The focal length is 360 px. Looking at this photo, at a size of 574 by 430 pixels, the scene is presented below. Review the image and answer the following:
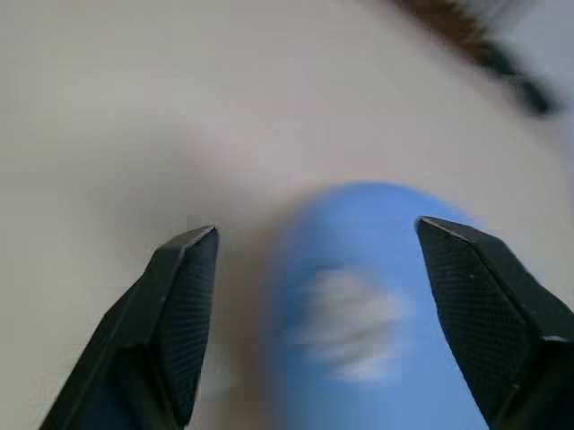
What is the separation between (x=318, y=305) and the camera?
0.163 m

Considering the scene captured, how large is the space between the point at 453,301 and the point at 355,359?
85mm

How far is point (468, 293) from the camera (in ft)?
0.241

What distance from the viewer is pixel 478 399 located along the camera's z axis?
7.1 cm

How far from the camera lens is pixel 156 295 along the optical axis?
2.56 inches

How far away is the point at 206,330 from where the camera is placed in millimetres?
84

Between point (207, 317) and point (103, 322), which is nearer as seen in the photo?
point (103, 322)

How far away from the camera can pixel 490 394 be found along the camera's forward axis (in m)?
0.067

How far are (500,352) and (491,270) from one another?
0.049ft

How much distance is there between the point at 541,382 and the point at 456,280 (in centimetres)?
2.5

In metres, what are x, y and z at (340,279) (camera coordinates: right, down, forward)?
(0.029, 0.033, 0.175)

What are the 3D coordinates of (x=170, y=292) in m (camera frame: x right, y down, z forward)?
(-0.021, 0.015, 0.066)

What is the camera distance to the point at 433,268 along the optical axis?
91 millimetres

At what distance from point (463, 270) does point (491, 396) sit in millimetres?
25

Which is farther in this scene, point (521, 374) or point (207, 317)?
point (207, 317)

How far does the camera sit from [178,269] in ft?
0.231

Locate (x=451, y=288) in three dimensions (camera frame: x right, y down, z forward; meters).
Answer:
(0.039, 0.017, 0.081)

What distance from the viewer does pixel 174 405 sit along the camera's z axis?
65 millimetres

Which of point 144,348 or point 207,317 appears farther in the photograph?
point 207,317
